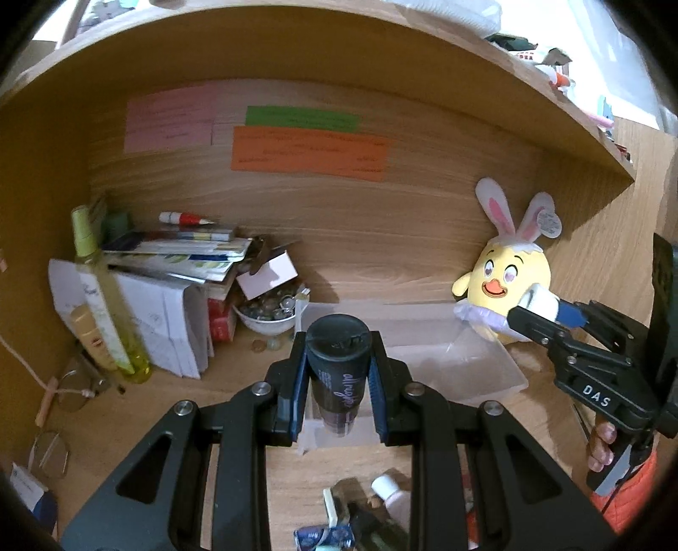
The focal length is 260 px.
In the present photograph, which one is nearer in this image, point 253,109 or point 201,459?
point 201,459

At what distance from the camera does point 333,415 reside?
0.120m

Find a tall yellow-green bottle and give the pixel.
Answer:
[106,305]

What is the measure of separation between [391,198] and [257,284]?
0.744 feet

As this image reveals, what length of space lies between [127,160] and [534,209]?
66.4 cm

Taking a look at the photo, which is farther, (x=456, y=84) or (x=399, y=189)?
(x=399, y=189)

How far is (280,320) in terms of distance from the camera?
31.3cm

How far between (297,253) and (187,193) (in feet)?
0.624

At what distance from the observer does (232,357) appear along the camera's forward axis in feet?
1.027

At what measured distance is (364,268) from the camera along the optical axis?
423mm

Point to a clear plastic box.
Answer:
(487,373)

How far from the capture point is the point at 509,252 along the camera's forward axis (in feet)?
1.134

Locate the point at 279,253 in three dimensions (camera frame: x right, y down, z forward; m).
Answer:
(-0.073, -0.025, 0.317)

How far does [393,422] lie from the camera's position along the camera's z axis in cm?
6.7

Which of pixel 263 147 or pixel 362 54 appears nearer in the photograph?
pixel 362 54

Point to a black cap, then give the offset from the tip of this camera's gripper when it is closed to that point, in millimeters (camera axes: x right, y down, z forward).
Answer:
(338, 356), offset (0, -3, -33)

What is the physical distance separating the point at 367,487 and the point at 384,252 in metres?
0.334

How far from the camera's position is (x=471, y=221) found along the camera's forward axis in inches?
16.18

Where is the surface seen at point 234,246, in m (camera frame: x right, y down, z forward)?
(-0.121, -0.032, 0.286)

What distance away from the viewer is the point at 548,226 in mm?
333
